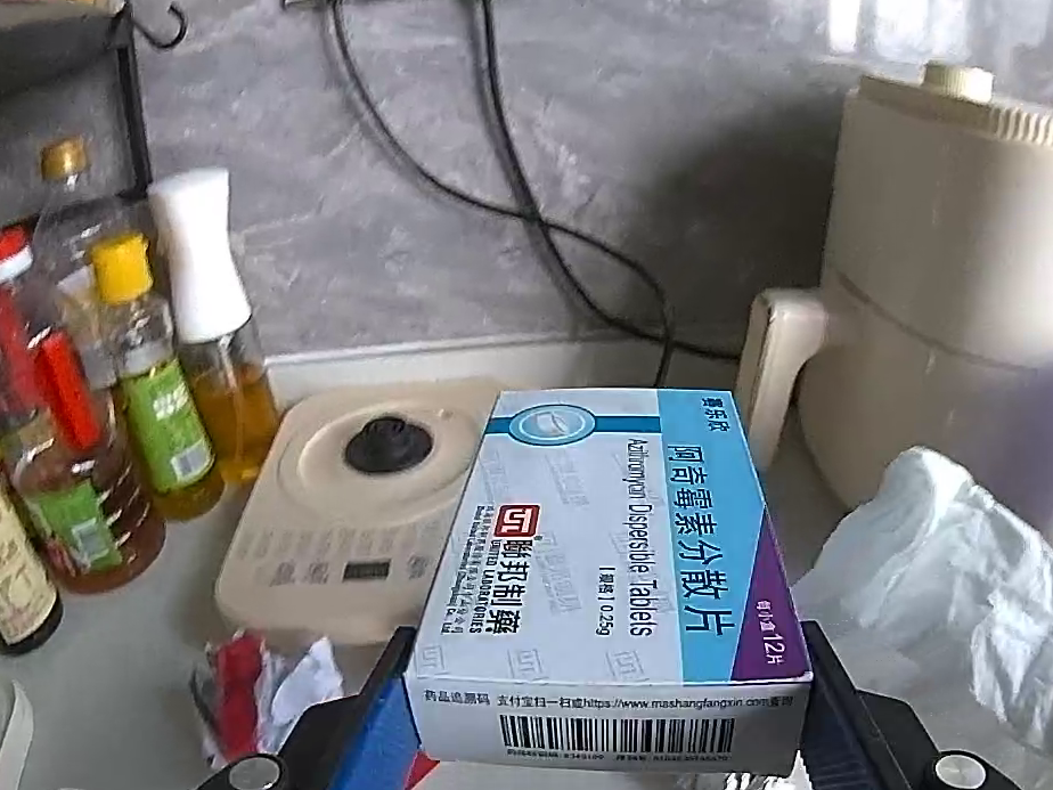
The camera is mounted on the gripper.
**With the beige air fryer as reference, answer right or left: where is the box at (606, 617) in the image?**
Left.

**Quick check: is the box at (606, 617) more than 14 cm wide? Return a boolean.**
False

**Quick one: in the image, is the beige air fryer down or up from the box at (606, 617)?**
Up.

